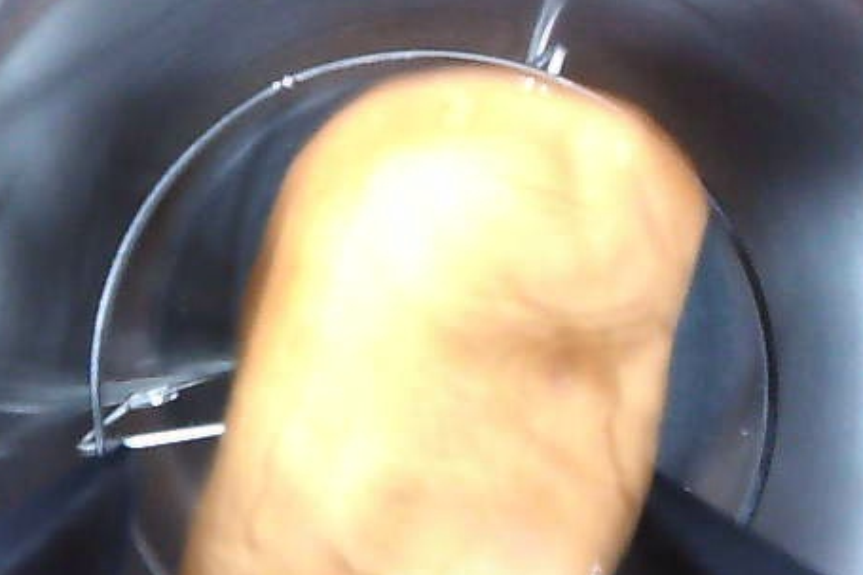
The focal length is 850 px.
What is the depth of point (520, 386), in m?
0.091
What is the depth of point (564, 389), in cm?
9.1
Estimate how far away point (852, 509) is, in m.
0.141
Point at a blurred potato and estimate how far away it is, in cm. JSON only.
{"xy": [437, 397], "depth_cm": 9.1}
